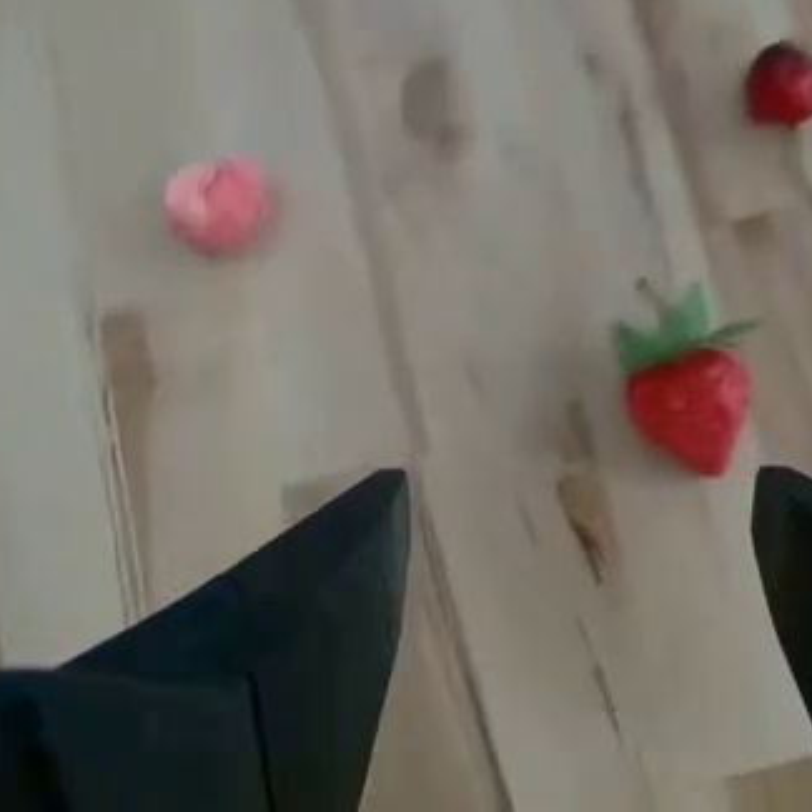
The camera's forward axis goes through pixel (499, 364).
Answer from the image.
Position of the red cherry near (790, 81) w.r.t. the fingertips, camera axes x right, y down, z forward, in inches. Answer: 2.6, -3.8, 4.4
